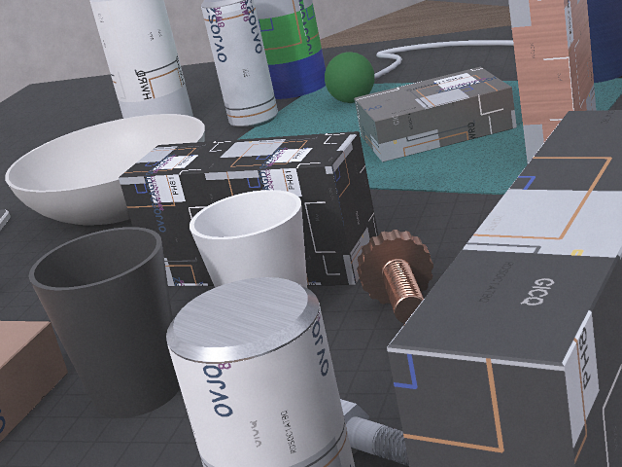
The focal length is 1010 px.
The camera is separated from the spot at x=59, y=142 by 0.967 meters.
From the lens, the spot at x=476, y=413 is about 0.318 meters away.
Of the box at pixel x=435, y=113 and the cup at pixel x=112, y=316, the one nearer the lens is the cup.
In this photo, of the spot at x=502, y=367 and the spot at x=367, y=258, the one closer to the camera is the spot at x=502, y=367.
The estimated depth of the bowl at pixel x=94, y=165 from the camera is 0.976 meters.
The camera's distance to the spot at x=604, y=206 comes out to 0.383 meters.
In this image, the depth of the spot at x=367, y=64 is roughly 1.044 meters.
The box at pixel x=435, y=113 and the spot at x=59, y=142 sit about 0.359 meters from each other.
